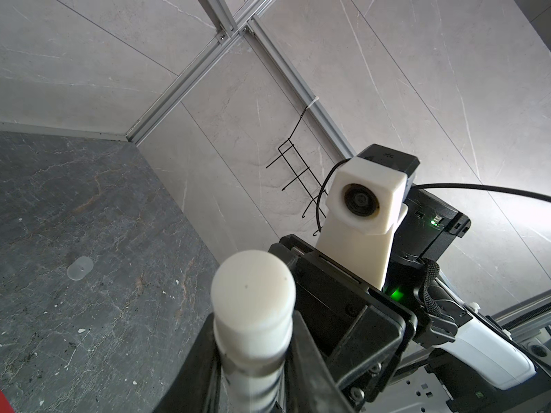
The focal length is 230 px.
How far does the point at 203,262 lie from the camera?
24.58 inches

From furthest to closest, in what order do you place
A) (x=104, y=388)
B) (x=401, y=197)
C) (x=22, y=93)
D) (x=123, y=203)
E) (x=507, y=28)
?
(x=507, y=28) > (x=123, y=203) > (x=22, y=93) > (x=104, y=388) > (x=401, y=197)

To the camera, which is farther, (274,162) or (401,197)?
(274,162)

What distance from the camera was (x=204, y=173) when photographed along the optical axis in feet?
2.310

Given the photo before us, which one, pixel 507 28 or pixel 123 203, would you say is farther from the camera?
pixel 507 28

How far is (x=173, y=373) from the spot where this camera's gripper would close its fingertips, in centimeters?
40.0

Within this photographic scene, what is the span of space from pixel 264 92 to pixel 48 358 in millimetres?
654

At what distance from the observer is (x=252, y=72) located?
63.4 centimetres

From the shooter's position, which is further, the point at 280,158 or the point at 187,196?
the point at 187,196

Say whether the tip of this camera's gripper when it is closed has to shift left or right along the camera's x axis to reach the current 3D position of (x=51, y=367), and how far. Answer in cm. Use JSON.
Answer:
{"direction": "left", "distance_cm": 26.0}

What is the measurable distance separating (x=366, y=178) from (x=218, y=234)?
0.658m

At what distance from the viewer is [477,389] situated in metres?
0.366

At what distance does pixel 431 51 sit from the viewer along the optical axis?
1.922ft

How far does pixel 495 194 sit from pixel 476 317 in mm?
483

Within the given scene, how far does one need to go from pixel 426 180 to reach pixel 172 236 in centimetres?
67.6

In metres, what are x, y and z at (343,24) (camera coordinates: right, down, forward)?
(0.171, -0.439, 0.592)

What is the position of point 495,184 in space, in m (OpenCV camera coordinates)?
(0.543, -0.053, 0.627)

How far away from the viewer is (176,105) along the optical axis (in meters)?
0.671

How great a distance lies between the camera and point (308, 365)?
0.073 metres

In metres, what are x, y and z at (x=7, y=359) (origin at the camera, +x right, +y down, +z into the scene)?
(-0.294, 0.157, 0.233)

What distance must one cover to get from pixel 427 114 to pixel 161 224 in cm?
72.3

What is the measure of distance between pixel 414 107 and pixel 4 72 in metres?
0.832

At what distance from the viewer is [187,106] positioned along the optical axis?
67.0 cm

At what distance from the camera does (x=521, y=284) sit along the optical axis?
66.6 centimetres

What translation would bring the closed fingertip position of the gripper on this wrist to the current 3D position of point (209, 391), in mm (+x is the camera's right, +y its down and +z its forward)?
(-9, 3, -29)

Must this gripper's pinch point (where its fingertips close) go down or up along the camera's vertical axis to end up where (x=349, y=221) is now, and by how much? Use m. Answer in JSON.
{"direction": "up", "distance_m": 0.039}

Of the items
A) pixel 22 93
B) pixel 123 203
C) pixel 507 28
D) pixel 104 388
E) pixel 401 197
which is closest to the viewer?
pixel 401 197
